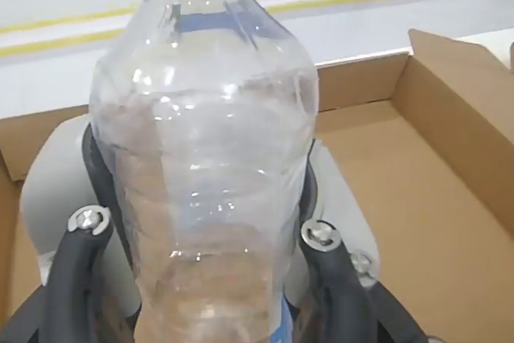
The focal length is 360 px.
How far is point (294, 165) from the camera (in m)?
0.10
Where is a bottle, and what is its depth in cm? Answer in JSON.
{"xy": [204, 151], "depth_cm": 9.1}
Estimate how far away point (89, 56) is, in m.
2.06
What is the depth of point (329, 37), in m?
2.13
